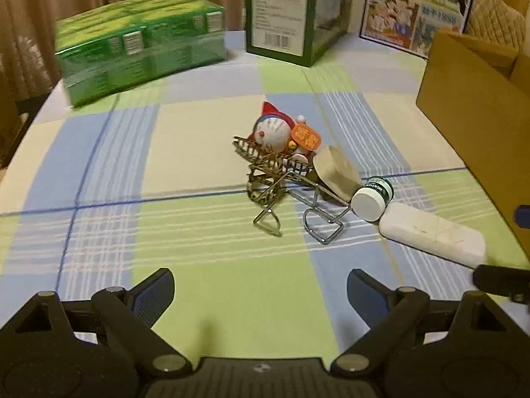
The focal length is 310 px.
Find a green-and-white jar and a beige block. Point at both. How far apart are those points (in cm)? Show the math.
Green-and-white jar: at (373, 198), depth ≈ 25.9 cm
Beige block: at (337, 173), depth ≈ 27.0 cm
Gap in the image plane ≈ 3.7 cm
Depth gap = 27.0 - 25.9 = 1.1 cm
Total distance = sqrt(gap in the image plane^2 + depth gap^2) = sqrt(3.7^2 + 1.1^2) = 3.9 cm
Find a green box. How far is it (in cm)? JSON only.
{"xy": [299, 1], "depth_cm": 41.0}
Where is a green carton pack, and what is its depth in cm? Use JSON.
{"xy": [140, 43], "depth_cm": 38.7}
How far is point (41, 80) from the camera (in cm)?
124.7
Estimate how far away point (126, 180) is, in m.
0.306
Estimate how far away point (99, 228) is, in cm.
26.3
